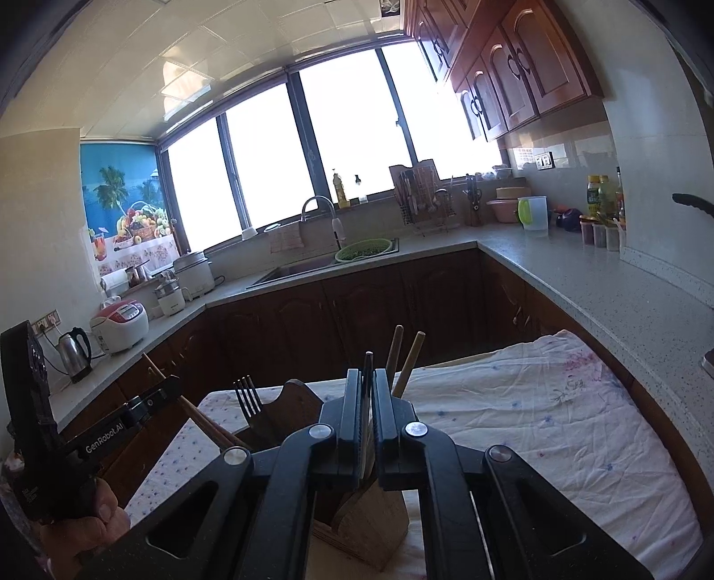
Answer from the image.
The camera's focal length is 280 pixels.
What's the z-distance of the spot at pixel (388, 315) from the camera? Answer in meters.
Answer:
1.255 m
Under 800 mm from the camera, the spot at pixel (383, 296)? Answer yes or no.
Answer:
no
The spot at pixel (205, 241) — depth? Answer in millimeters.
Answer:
2001 mm
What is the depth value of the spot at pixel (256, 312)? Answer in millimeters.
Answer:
1332 mm
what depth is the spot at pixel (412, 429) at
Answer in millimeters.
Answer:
77 mm
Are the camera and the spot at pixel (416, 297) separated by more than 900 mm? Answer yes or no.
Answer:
yes
